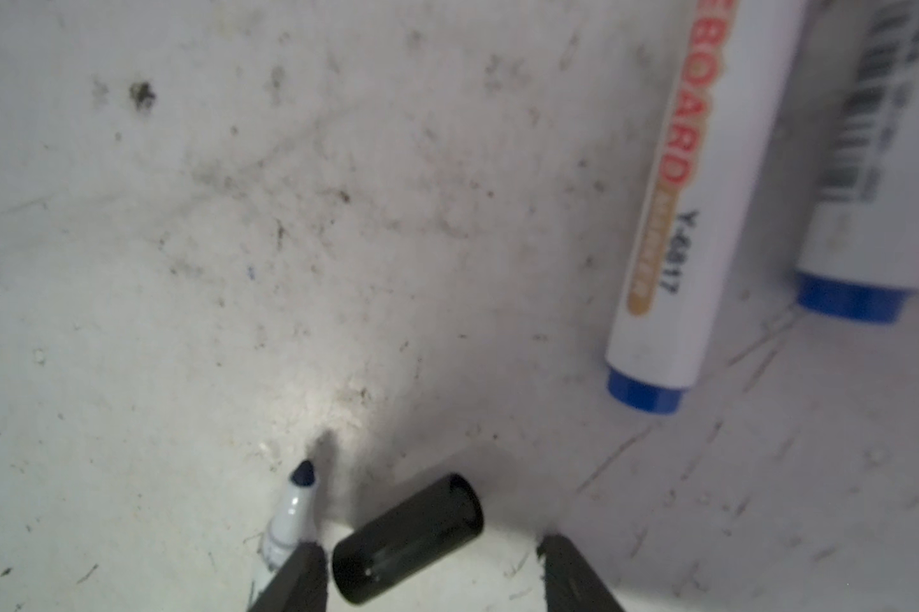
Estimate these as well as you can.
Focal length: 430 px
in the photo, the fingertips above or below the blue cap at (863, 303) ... Below.
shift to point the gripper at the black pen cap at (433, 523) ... 2 millimetres right / 11 millimetres up.
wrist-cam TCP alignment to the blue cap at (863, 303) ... 63 millimetres right / 62 millimetres up.
